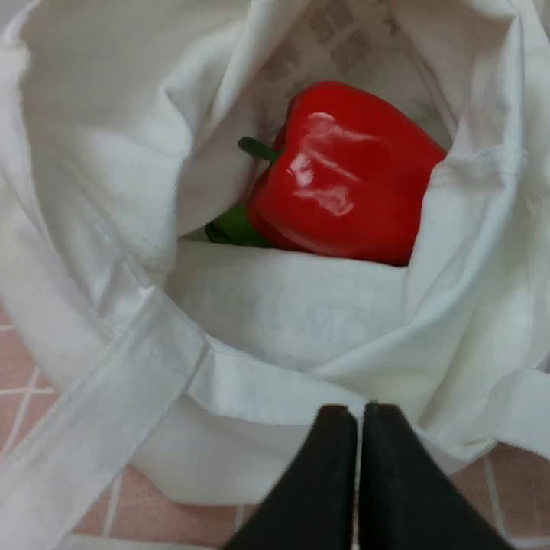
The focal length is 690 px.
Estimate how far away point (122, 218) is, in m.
0.20
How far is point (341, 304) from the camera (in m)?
0.26
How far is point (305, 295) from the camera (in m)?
0.26
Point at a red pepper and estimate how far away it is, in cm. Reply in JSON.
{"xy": [343, 176], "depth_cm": 26.2}
